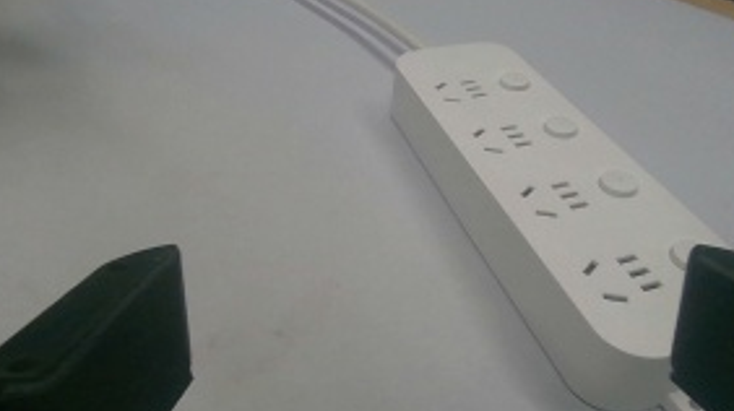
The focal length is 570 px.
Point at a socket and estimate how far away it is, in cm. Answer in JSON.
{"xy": [584, 232], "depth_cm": 19.6}
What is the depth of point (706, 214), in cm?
25.3
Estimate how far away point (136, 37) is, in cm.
36.6
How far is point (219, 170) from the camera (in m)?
0.267
